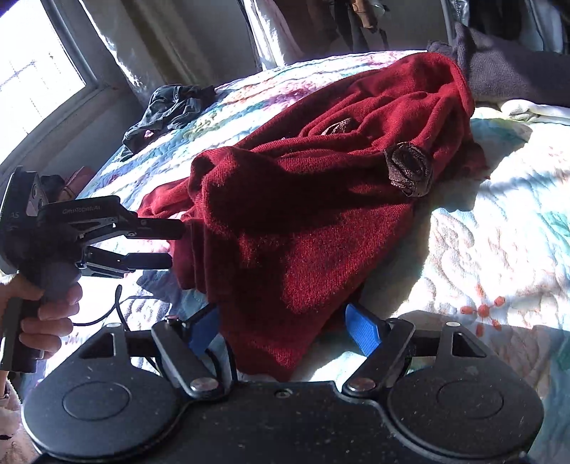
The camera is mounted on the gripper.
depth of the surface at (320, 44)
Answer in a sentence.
The camera sees the surface at (320, 44) at a depth of 796 mm.
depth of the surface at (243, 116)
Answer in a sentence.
The camera sees the surface at (243, 116) at a depth of 477 mm.
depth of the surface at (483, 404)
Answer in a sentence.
The camera sees the surface at (483, 404) at a depth of 41 mm.
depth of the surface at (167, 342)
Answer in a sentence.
The camera sees the surface at (167, 342) at a depth of 76 mm.
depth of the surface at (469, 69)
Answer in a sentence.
The camera sees the surface at (469, 69) at a depth of 242 mm.
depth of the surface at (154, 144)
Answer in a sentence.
The camera sees the surface at (154, 144) at a depth of 628 mm.
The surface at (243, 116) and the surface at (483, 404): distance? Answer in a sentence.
The surface at (243, 116) and the surface at (483, 404) sit about 540 mm from each other.
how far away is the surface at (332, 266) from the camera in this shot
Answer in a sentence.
The surface at (332, 266) is at a depth of 158 mm.
